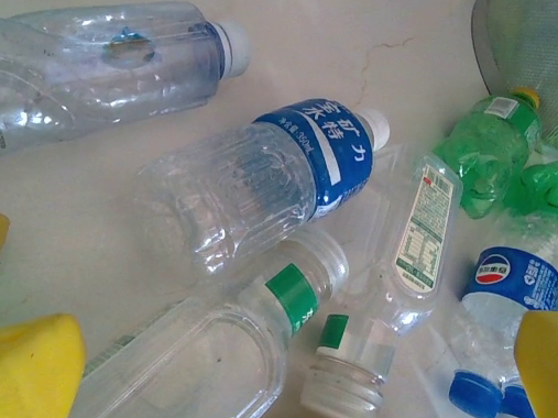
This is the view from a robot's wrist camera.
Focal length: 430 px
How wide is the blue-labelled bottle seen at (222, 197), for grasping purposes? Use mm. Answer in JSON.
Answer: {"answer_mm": 57}
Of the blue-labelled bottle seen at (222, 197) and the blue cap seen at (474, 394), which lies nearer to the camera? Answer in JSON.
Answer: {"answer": "blue-labelled bottle"}
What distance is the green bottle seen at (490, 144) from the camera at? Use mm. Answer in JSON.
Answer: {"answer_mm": 314}
